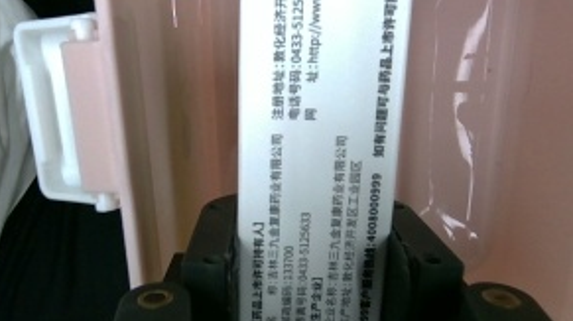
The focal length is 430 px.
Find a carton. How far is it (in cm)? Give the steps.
Location: (321, 115)
Edges: (238, 201), (392, 204)
Size in the image = sqrt((392 - 238)**2 + (204 - 201)**2) = 154 px
Actual size ~ 2.9 cm
Distance = focal length * actual size / size in the image = 430 * 2.9 / 154 = 8.1 cm
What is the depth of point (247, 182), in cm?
8.1
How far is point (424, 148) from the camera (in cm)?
21.5
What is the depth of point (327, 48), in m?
0.075
